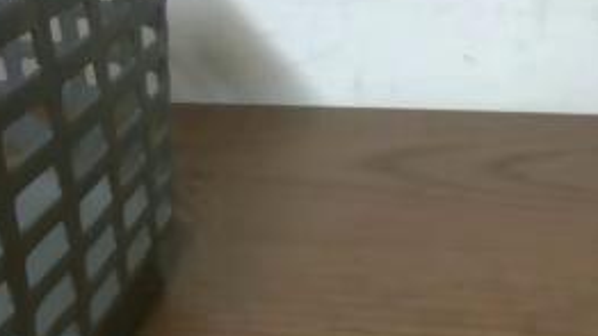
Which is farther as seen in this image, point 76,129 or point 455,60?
point 455,60

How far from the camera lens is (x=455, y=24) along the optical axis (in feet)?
1.923

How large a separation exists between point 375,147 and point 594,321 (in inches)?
9.38

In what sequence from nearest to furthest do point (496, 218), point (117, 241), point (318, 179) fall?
point (117, 241), point (496, 218), point (318, 179)

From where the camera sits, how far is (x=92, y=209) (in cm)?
31.9

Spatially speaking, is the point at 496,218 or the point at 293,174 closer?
the point at 496,218

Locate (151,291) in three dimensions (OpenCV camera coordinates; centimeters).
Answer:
(-7.6, 6.6, 40.8)

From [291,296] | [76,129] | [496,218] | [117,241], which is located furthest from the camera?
[496,218]

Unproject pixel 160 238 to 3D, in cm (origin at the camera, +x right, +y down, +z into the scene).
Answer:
(-7.1, 3.8, 40.9)

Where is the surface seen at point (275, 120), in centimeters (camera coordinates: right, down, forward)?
(-1.6, -3.8, 61.4)

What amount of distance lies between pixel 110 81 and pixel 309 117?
12.24 inches

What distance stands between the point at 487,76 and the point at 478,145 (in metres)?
0.075

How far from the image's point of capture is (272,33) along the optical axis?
62.0cm

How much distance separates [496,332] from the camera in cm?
36.4

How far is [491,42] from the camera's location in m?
0.587

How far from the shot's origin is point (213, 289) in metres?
0.419

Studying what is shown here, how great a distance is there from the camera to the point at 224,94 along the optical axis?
0.652 m

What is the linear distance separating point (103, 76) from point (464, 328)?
0.206m

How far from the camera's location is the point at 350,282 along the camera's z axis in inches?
16.26

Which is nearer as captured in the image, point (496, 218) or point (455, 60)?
point (496, 218)

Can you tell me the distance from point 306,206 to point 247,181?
55 millimetres

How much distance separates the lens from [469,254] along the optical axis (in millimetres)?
428

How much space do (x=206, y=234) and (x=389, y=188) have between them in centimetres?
12.6
